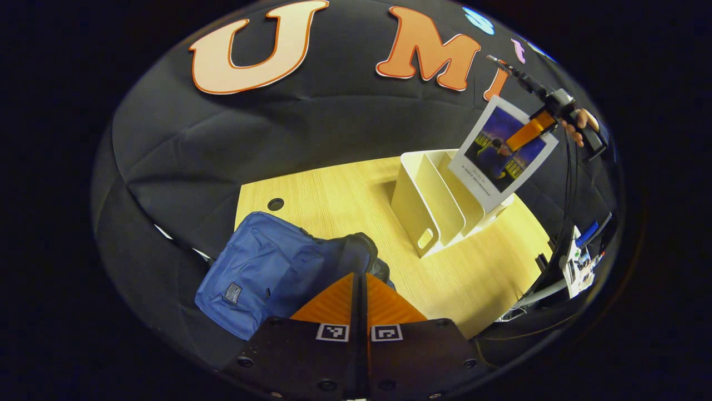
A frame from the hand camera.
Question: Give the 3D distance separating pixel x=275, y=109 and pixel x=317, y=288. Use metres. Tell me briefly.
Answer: I'd say 0.498 m.

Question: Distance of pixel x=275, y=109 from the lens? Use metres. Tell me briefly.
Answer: Pixel x=275, y=109 sits about 0.373 m away.

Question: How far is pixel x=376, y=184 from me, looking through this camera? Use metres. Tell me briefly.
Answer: 0.624 m, roughly.

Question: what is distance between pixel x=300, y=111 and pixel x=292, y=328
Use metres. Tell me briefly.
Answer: Close to 0.511 m.

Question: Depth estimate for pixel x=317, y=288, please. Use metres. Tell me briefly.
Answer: About 0.315 m.

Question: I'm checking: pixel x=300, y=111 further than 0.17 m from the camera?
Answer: yes

